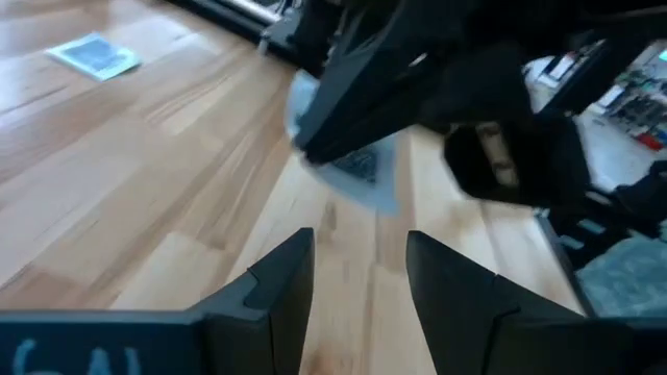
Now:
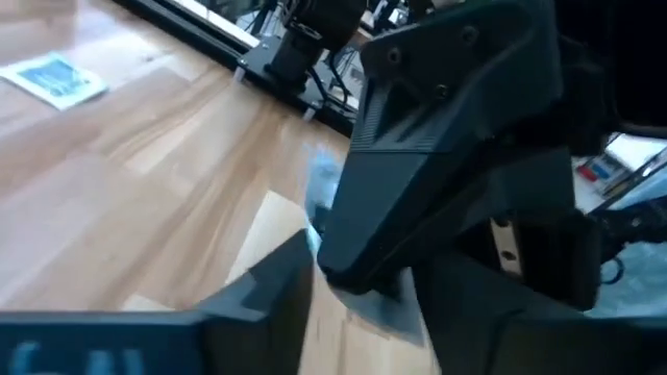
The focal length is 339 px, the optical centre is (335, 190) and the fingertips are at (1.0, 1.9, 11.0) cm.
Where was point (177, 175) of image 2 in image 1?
[209, 134]
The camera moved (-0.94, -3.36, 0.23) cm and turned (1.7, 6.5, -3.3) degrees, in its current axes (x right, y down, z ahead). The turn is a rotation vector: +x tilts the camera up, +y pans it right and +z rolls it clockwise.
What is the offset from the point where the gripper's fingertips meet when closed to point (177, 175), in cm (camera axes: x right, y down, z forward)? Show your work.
Same point in image 1: (209, 134)
Lens distortion: small
Corrected for the turn = (209, 134) rotated by (-1.7, -6.5, 3.3) degrees = (167, 133)
Disparity in y = 133 - 175 = -42 px
Pixels from centre = 133 - 190 = -57 px
Depth = (focal length * move down - pixels from centre * move ahead) / disparity = (339 * (-3.36) - (-57) * 0.23) / (-42) = (-1139.04 - (-13.11)) / (-42) = -1125.93 / (-42) = 26.8 cm
Right of the camera = (x - centre x) * depth / focal length = (177 - 335) * 26.8 / 339 = -12.5 cm
Down from the camera = (y - centre y) * depth / focal length = (175 - 190) * 26.8 / 339 = -1.2 cm
From the fingertips = (right, down, depth) - fingertips = (-12.5, -1.2, 26.8) - (1.0, 1.9, 11.0) = (-13.5, -3.1, 15.8) cm
Would closing now pinch that exact spot? no
